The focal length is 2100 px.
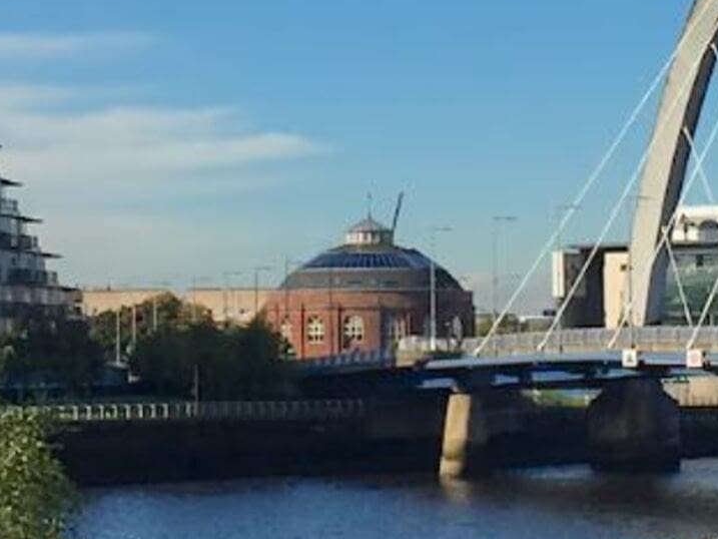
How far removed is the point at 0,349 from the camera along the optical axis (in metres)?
20.2

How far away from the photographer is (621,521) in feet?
259

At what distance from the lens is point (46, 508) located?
18.2 m

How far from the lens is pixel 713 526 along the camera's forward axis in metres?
76.6

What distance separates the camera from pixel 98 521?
7993cm

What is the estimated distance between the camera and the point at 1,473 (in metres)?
17.8

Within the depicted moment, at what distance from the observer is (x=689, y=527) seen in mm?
76053

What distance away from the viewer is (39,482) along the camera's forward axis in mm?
18126

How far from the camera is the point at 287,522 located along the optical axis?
79.1m
